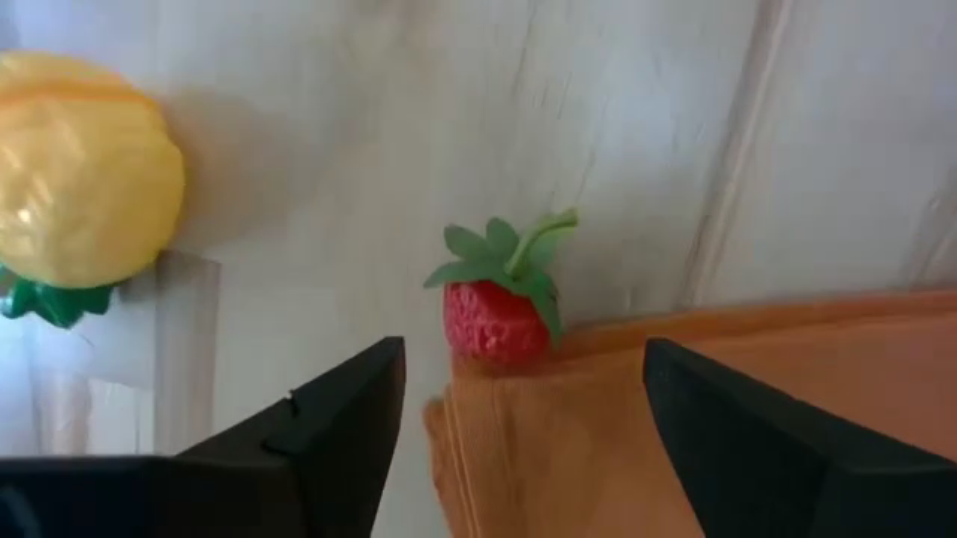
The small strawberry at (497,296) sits 1.9 cm from the gripper's fingertips.
